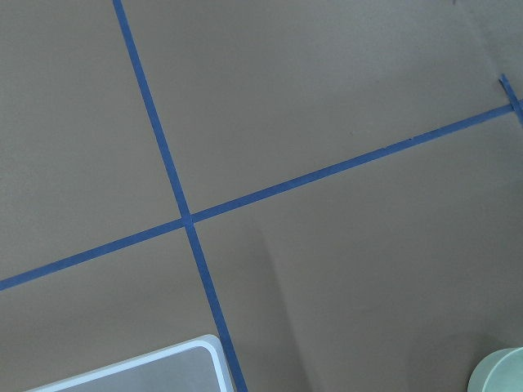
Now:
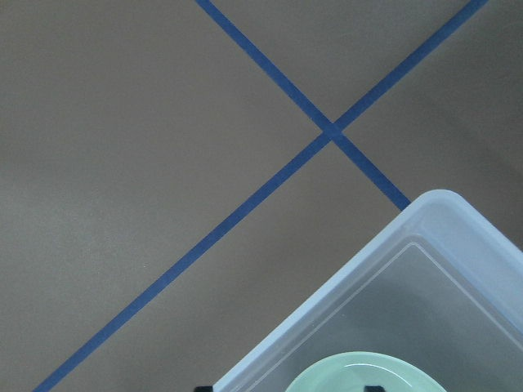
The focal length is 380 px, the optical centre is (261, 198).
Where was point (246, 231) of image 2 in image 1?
[94, 268]
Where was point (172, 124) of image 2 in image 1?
[74, 160]
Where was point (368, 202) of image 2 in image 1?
[188, 282]
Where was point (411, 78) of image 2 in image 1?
[254, 207]
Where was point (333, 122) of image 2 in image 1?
[191, 213]
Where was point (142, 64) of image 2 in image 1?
[71, 99]
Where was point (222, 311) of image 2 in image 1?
[51, 321]
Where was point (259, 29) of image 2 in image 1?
[171, 119]
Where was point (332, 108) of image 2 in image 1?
[195, 203]
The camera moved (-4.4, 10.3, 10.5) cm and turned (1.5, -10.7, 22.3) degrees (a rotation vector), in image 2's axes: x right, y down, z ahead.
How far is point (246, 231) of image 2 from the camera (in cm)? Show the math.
Match in image 1: (94, 268)
Lens distortion: small
Without the rotation = (94, 268) rotated by (-1.5, 10.7, -22.3) degrees = (209, 316)
Shift in y = 316 − 231 = 85 px
Pixels from centre = 316 − 198 = 118 px
Depth = (focal length × move down − pixels from centre × move ahead) ÷ shift = (380 × 10.3 − 118 × 10.5) ÷ 85 = (3914 − 1239) ÷ 85 = 2675 ÷ 85 = 31.5 cm
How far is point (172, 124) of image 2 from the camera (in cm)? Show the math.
Match in image 1: (74, 160)
Lens distortion: small
Without the rotation = (74, 160) rotated by (-1.5, 10.7, -22.3) degrees = (156, 228)
Shift in y = 228 − 124 = 104 px
Pixels from centre = 228 − 198 = 30 px
Depth = (focal length × move down − pixels from centre × move ahead) ÷ shift = (380 × 10.3 − 30 × 10.5) ÷ 104 = (3914 − 315) ÷ 104 = 3599 ÷ 104 = 34.6 cm
